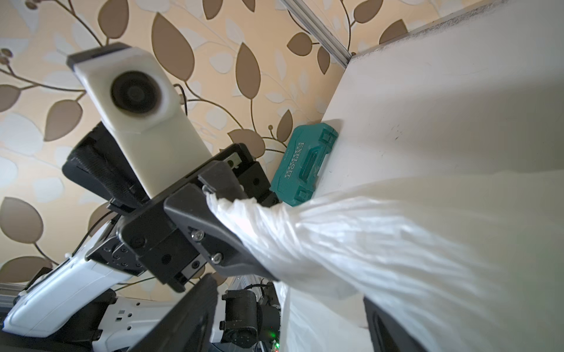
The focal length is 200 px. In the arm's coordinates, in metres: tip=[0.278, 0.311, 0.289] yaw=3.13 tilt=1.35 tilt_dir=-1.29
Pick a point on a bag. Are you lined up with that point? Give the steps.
Bag: at (244, 213)
Where the gripper would land if it went straight down: (287, 284)
Error right in the picture: about 0.015 m (as if seen from straight overhead; perspective puts the point's pixel left of the landing spot)
Error up in the picture: about 0.017 m
Picture right, in the arm's axes = (cos(yaw), sin(yaw)) = (cos(3.13), sin(3.13)) = (-1.000, 0.012)
Picture up, in the arm's axes = (-sin(yaw), cos(yaw)) = (-0.012, -1.000)
Move = error right * picture right + error up * picture up = 0.015 * (-1.000, 0.012) + 0.017 * (-0.012, -1.000) = (-0.015, -0.017) m
Target = tip + move = (0.278, 0.311) + (-0.015, -0.017) = (0.263, 0.294) m
Distance to move = sqrt((-0.015)^2 + (-0.017)^2) = 0.023 m
Lined up (within 0.02 m)? 0.023 >= 0.02, so no
